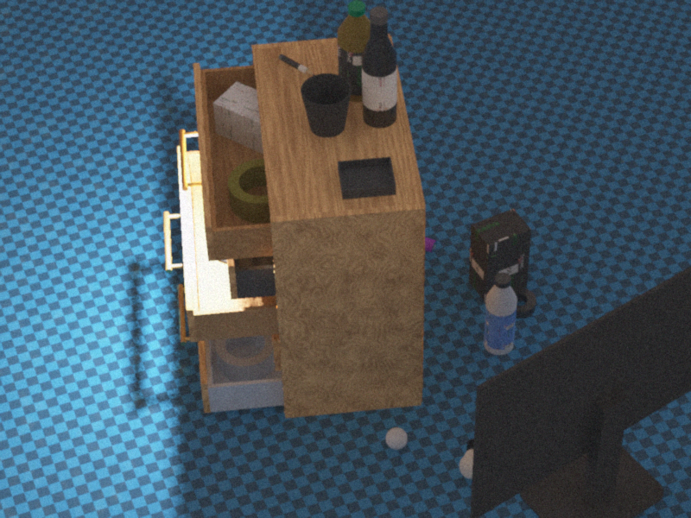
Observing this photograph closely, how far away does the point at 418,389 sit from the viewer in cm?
318.0

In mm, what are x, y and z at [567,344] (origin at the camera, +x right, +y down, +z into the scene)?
(348, 135, 2683)

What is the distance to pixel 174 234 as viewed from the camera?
354.9cm

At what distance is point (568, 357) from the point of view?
8.895ft

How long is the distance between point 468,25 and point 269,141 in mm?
1178

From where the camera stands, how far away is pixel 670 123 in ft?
12.332

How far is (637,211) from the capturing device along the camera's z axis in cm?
356.6

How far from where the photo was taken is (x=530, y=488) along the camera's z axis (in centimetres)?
305.9

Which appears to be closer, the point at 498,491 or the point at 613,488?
the point at 498,491

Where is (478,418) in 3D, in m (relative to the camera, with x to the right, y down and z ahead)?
(0.207, 0.248, 2.660)

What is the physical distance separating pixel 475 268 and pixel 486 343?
0.167 meters

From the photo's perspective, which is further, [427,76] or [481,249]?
[427,76]

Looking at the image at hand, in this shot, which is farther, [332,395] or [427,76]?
[427,76]

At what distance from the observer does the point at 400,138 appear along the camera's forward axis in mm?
2973

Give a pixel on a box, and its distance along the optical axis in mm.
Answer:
(499,251), 3305 mm

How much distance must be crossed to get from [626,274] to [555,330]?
0.701 ft

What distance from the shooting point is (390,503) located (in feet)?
10.021

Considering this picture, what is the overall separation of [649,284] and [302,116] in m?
0.849

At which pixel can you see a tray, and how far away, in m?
[366,178], 2.899 m
